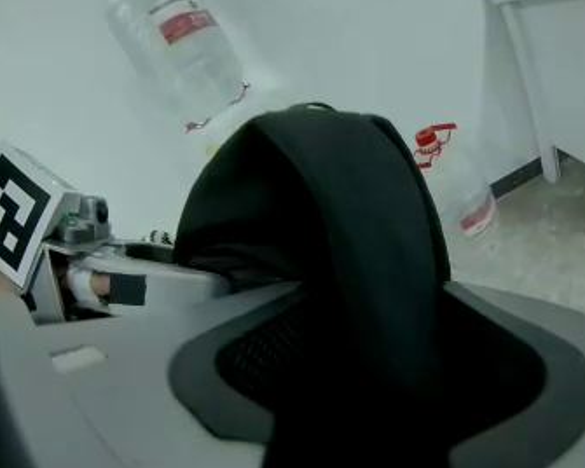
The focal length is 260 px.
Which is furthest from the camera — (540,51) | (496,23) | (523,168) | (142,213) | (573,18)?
(142,213)

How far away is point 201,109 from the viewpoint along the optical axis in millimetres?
698

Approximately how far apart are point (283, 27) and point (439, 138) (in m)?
0.597

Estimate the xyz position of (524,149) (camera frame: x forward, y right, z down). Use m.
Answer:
(0.712, 0.871, -0.283)

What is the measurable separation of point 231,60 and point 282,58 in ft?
0.521

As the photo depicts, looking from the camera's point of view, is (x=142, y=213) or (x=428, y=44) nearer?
(x=428, y=44)

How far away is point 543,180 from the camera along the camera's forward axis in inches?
30.15

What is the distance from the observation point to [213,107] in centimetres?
69.9

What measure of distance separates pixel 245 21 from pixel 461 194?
2.851 feet

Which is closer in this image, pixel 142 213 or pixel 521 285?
pixel 521 285

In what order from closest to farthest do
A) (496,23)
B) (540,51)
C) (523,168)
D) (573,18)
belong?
(573,18), (540,51), (496,23), (523,168)

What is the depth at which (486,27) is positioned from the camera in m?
0.493

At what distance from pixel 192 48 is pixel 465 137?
0.870 metres

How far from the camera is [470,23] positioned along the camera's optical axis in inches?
19.81

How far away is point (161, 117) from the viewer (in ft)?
2.947

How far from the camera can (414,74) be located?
648mm

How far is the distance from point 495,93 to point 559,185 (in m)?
0.512

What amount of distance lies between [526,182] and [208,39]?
1.292 meters

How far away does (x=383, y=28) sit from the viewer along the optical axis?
23.08 inches

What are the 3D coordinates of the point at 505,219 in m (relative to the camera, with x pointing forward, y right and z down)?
(0.821, 0.814, -0.013)

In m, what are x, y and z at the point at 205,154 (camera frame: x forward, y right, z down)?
(0.663, -0.223, -0.186)

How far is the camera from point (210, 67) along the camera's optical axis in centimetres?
62.4

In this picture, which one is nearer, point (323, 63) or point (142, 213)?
point (323, 63)
